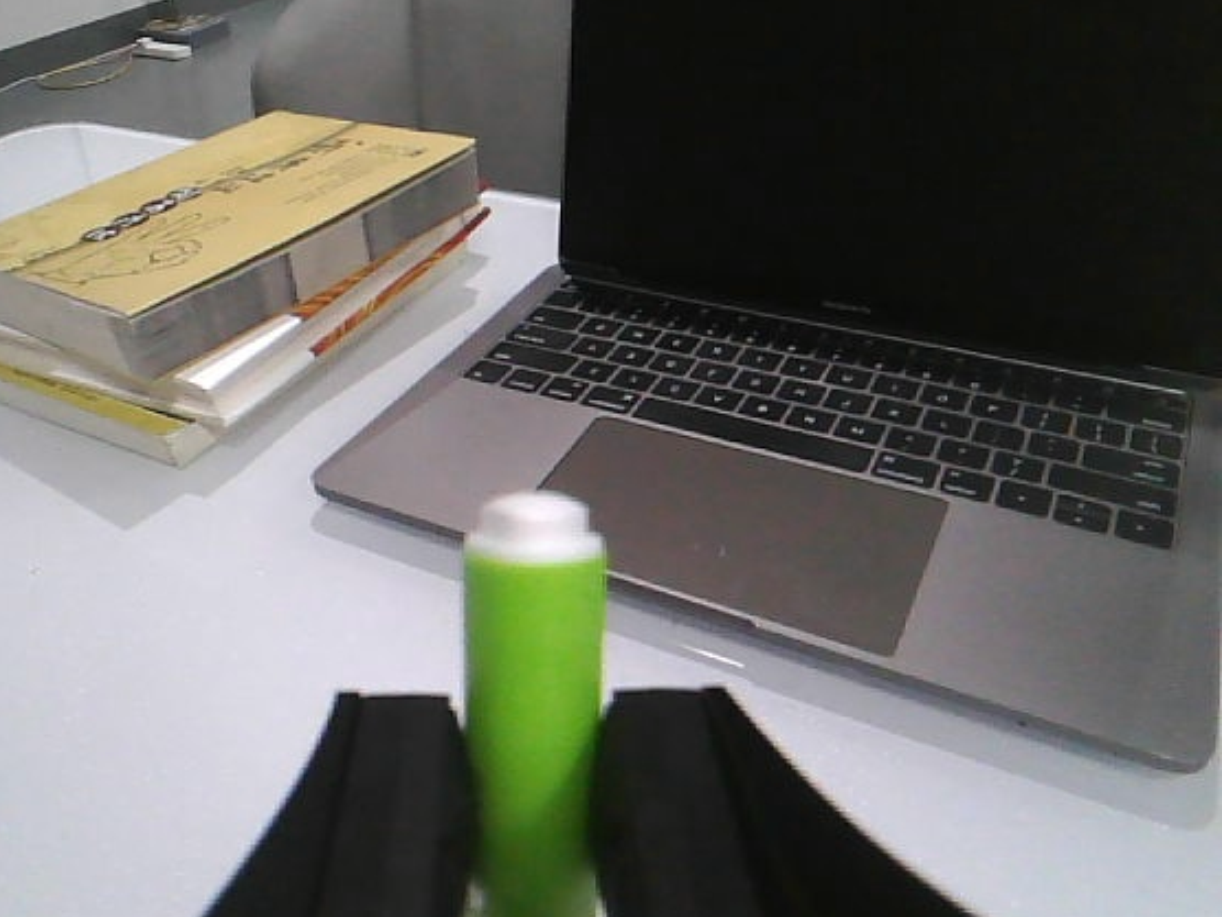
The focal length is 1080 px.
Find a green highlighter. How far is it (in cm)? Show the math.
Pixel: (532, 706)
Edges: (471, 761), (592, 761)
Size in the image = 592 - 471 = 121 px
Actual size ≈ 1.2 cm
Depth = focal length × actual size / size in the image = 1080 × 1.2 / 121 = 10.7 cm
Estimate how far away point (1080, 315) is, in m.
0.448
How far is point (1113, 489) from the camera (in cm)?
38.6
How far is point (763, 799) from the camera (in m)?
0.091
